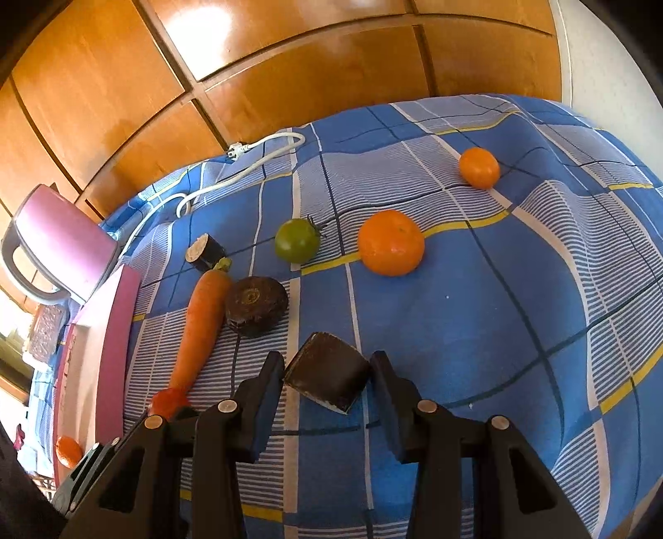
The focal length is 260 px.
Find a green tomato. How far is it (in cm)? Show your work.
Position in the image: (296, 245)
Endpoints: (287, 262), (309, 215)
Size in the image = sqrt((309 - 287)**2 + (262 - 215)**2) = 52 px
Real size ~ 3.7 cm
Depth = focal length * real size / size in the image = 260 * 3.7 / 52 = 18.5 cm
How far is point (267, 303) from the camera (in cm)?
15.1
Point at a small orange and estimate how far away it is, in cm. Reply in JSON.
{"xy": [478, 167], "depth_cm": 15.8}
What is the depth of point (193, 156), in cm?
38.9
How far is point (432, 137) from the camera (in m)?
0.237
